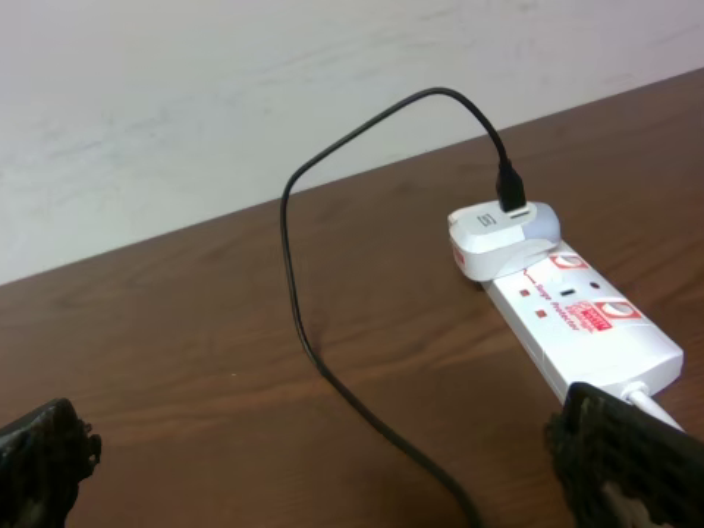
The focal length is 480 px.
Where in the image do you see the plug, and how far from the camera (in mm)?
[511,191], 335 mm

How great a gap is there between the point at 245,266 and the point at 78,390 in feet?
0.627

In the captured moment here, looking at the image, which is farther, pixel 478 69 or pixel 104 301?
pixel 478 69

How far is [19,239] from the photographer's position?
58.5cm

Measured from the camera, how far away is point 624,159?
0.474 metres

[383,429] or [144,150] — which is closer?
[383,429]

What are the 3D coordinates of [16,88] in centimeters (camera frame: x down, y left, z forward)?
(-19.5, 37.2, 49.1)

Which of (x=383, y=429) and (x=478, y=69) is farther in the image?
(x=478, y=69)

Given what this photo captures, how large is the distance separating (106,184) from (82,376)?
26.6cm

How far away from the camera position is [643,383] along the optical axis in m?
0.255

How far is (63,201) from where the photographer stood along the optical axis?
56.7 centimetres

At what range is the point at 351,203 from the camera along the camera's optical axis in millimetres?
541

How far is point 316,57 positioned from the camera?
528mm

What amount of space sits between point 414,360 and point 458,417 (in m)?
0.054

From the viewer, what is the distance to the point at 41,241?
591 millimetres

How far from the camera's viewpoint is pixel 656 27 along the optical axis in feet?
1.864

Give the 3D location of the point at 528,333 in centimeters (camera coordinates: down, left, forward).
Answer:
(4.2, -10.5, 29.5)

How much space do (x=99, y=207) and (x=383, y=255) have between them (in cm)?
38.4
